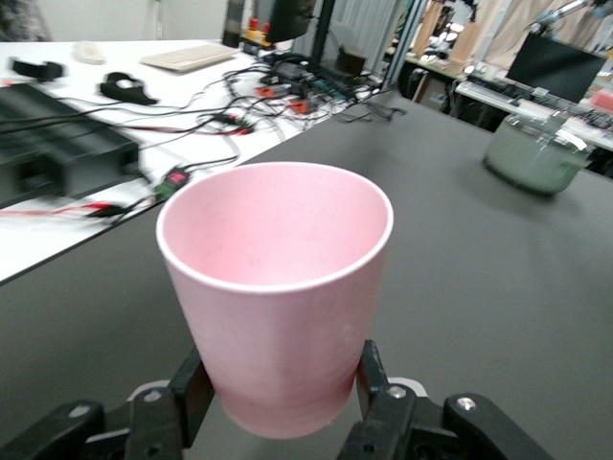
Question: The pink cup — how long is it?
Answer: 3.6 in

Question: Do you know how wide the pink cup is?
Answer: 2.1 in

